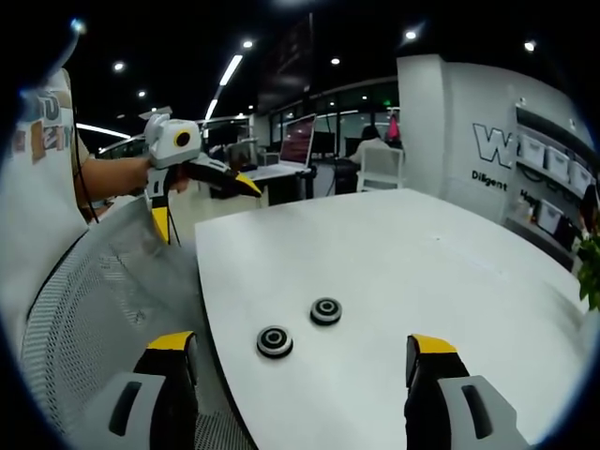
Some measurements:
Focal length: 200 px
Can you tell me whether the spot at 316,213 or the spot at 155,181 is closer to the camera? The spot at 155,181, I think.
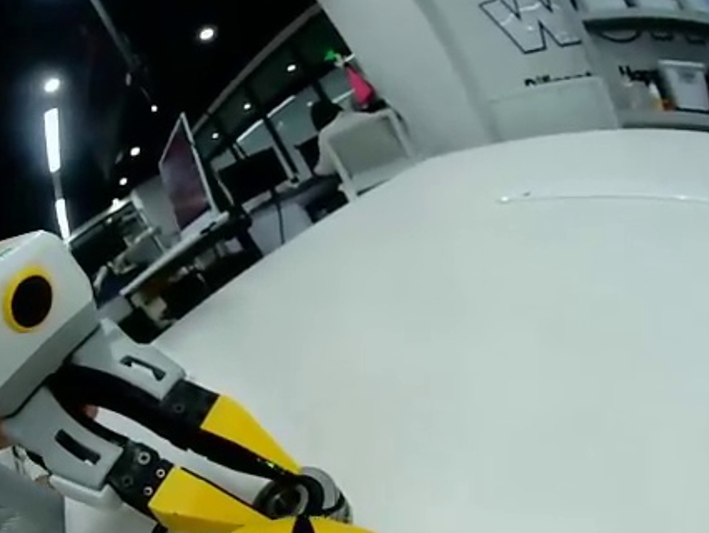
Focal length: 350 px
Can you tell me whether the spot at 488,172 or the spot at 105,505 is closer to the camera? The spot at 105,505, I think.
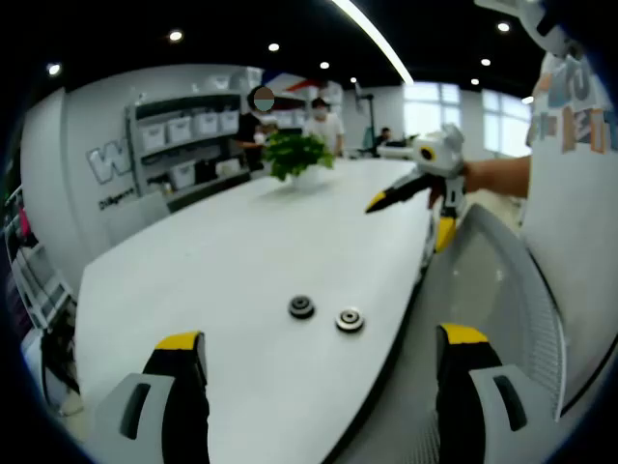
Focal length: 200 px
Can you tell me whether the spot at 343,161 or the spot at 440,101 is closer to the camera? The spot at 343,161, I think.
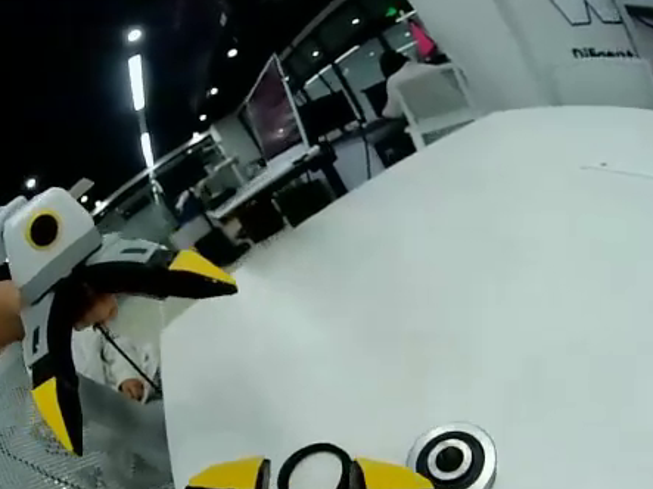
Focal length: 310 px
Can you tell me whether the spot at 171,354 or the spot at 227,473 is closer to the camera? The spot at 227,473, I think.
